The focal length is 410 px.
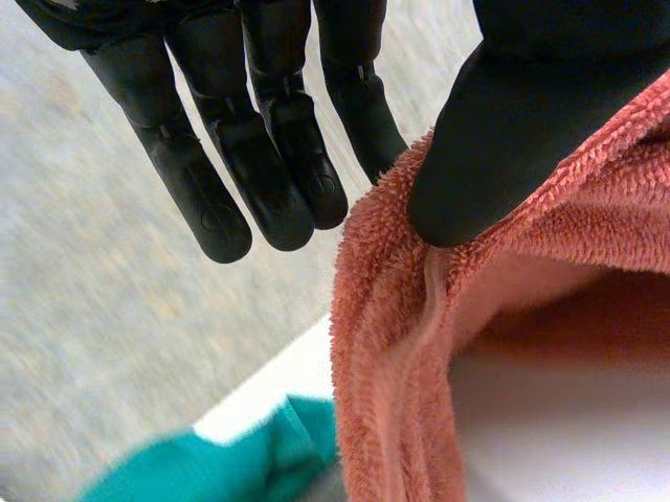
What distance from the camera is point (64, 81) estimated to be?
46.1 cm

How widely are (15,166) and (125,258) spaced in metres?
0.150

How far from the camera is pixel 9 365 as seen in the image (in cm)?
45.5

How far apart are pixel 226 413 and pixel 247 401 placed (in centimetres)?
3.1

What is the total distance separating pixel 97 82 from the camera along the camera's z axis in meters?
0.472

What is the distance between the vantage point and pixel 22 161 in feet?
1.481

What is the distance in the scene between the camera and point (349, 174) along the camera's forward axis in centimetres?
58.0

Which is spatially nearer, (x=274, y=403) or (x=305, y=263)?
(x=274, y=403)

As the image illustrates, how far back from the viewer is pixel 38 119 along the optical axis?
45.4 centimetres

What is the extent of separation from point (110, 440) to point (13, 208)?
0.292m

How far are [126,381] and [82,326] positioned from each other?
83mm

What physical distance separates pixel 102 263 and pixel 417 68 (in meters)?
0.505

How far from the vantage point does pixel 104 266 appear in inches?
18.99

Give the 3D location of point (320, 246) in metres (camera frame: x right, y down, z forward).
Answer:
(-0.021, -0.011, 0.570)

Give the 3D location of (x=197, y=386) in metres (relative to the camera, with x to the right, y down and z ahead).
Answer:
(-0.177, 0.169, 0.523)

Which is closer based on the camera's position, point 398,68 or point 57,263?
point 57,263

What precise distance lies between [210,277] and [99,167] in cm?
18.1

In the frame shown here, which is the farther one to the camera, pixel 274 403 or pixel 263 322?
pixel 263 322

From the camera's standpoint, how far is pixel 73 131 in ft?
1.530

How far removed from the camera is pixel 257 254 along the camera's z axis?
0.541 m

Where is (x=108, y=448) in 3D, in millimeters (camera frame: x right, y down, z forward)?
(-275, 234, 491)
